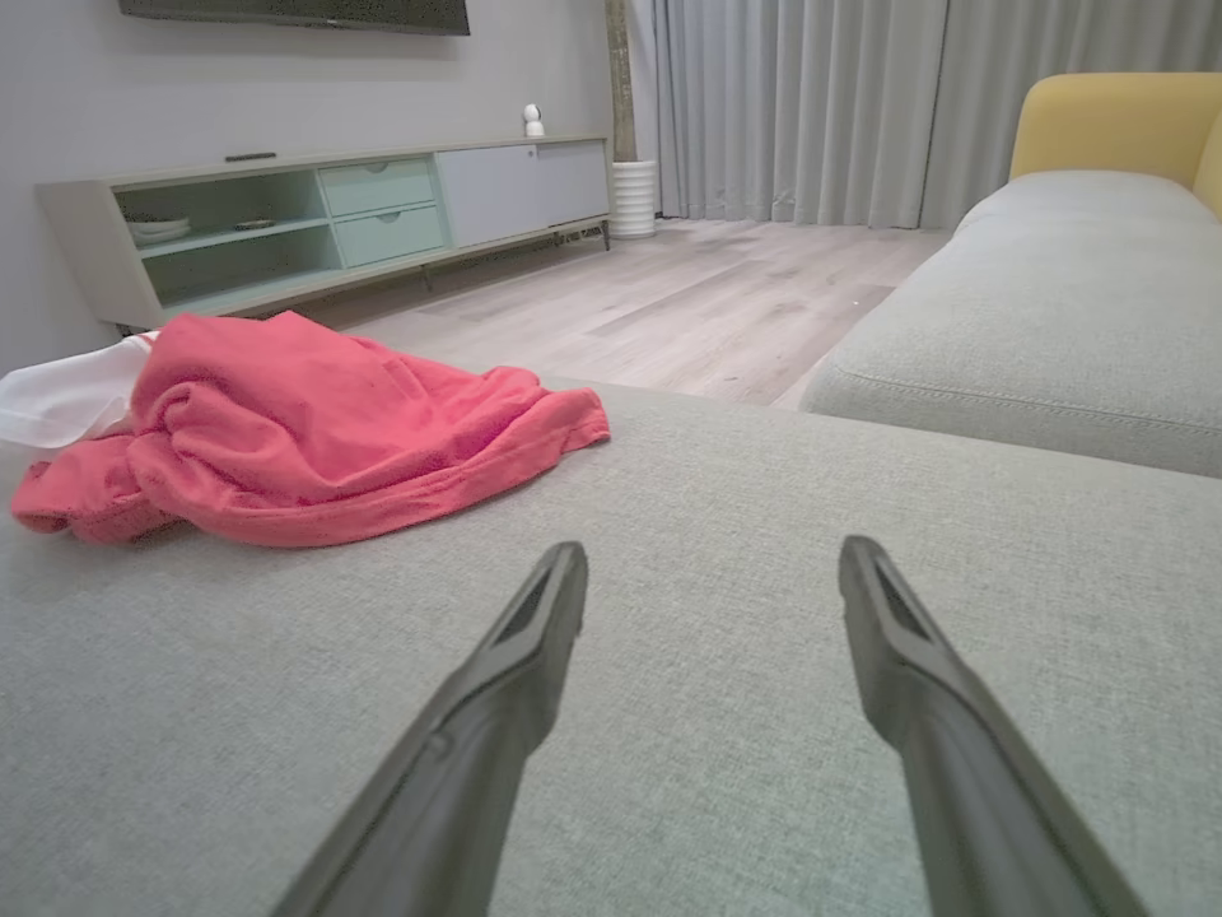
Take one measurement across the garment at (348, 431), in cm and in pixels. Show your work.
Actual size ≈ 26.1 cm
Edge pixels: (132, 426), (606, 437)
Apparent size = √((606 − 132)² + (437 − 426)²) = 474 px
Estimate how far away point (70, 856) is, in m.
0.18
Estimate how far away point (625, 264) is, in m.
2.85
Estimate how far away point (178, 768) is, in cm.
20.3
